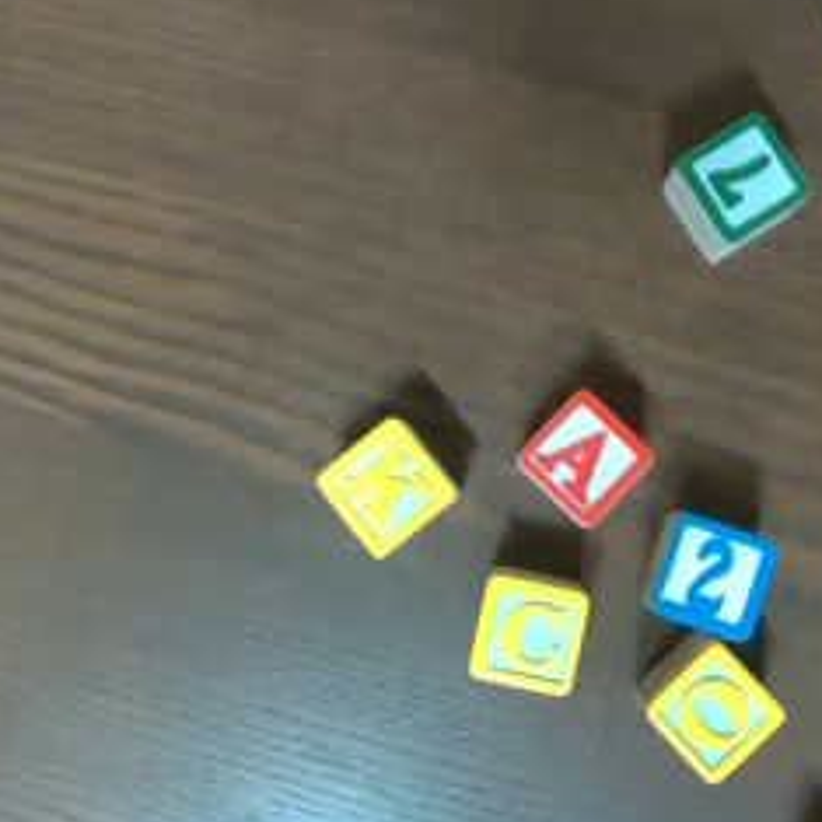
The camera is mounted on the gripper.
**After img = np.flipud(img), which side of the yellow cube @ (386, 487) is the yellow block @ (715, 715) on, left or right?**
right

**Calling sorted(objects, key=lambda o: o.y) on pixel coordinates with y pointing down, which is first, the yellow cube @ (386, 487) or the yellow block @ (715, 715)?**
the yellow cube

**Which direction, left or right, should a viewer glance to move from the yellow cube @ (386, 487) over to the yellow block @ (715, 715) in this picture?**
right

